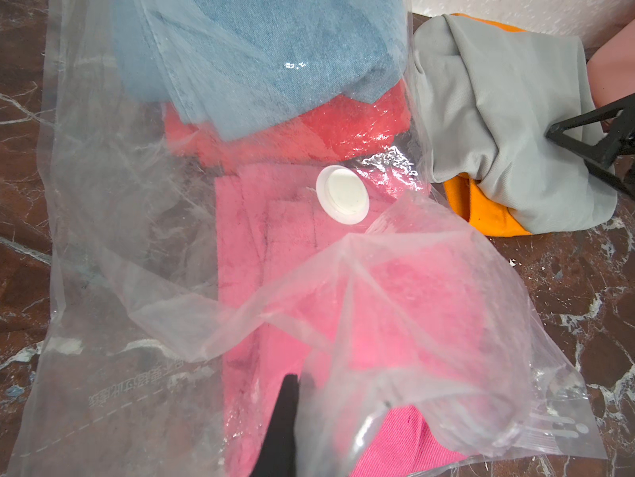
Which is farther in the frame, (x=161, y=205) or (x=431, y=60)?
(x=431, y=60)

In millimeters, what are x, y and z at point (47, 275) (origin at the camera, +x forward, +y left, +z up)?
(207, 227, -29)

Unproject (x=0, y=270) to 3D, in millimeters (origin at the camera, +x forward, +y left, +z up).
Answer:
(198, 260, -24)

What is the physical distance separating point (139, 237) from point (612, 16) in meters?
0.853

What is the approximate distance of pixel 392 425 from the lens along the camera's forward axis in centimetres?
22.8

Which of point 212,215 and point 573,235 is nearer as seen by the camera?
point 212,215

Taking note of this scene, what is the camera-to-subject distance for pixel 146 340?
8.50 inches

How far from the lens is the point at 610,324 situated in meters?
0.383

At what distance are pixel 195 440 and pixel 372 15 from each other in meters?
0.369

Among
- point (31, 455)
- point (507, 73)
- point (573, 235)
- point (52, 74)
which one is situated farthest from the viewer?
point (573, 235)

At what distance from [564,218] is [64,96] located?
568 millimetres

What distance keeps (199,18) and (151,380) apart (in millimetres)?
283

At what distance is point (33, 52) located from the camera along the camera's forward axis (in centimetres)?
25.1

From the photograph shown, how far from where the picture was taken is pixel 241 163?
0.836 ft

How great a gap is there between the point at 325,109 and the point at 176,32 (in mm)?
142

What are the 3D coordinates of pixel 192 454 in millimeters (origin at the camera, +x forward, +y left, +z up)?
(206, 100, -161)

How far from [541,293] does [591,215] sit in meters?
0.107

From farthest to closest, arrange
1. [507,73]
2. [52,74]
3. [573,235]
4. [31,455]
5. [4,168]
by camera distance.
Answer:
1. [573,235]
2. [507,73]
3. [52,74]
4. [4,168]
5. [31,455]

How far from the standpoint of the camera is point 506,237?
0.373 m

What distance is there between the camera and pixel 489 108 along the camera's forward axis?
0.314 meters

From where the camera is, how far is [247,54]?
0.733ft

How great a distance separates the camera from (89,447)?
0.187 meters
